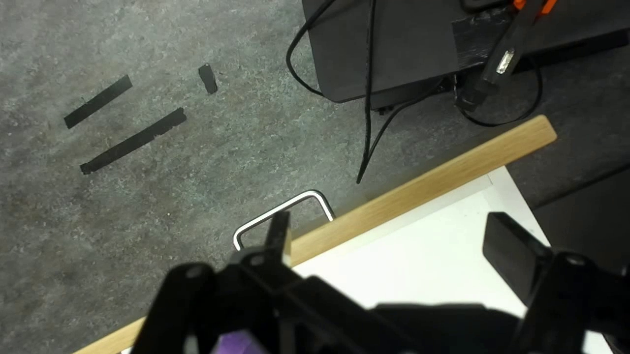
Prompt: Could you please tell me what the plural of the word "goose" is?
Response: The plural of "goose" is "geese".

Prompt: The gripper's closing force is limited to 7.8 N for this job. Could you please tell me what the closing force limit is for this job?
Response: The closing force is limited to 7.8 N.

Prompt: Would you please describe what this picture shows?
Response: A black gripper is above a white piece of furniture with a wooden edge and a metal handle, with dark strips on the grey floor and a black object with cables nearby.

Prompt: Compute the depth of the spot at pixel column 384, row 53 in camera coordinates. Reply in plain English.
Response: Estimated at 334 millimetres.

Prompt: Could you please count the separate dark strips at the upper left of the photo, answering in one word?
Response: Three

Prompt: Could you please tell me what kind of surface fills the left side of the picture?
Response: A mottled grey floor

